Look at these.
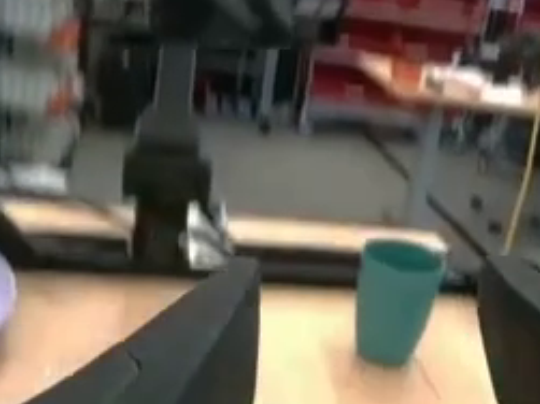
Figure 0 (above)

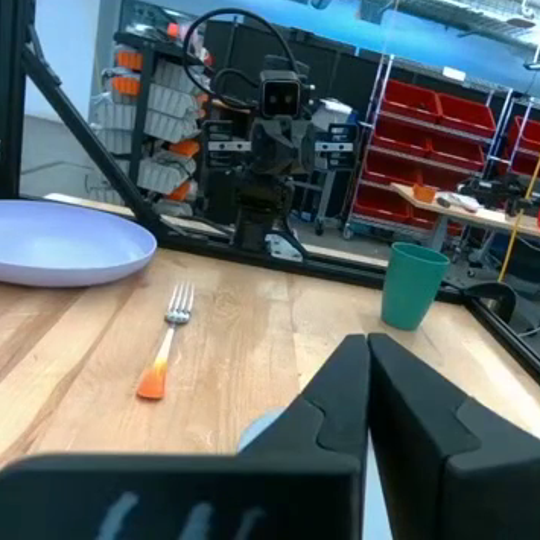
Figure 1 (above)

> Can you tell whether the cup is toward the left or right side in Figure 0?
right
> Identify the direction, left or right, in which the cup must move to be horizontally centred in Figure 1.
left
